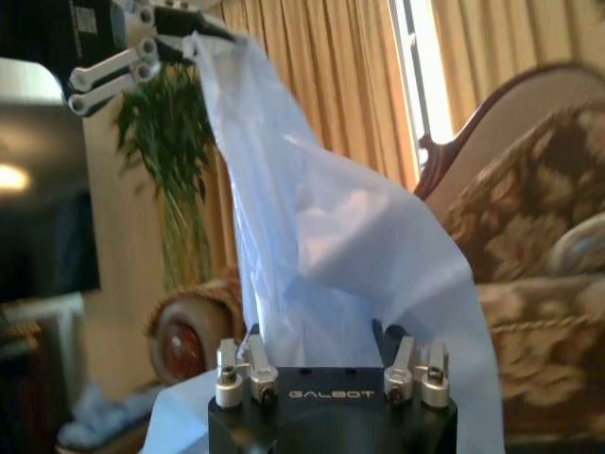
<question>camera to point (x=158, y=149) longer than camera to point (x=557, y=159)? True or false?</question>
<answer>true</answer>
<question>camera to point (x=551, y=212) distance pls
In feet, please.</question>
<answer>3.7 feet from the camera.</answer>
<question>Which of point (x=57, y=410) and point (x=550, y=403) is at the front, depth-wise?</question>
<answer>It's point (x=550, y=403).</answer>
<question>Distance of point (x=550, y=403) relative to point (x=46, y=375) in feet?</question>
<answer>It's about 8.3 feet.</answer>
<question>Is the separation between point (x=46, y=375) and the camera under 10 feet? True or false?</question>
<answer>true</answer>
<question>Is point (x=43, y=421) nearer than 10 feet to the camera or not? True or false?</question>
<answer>true</answer>
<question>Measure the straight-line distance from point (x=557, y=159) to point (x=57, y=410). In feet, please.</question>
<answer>approx 9.5 feet</answer>
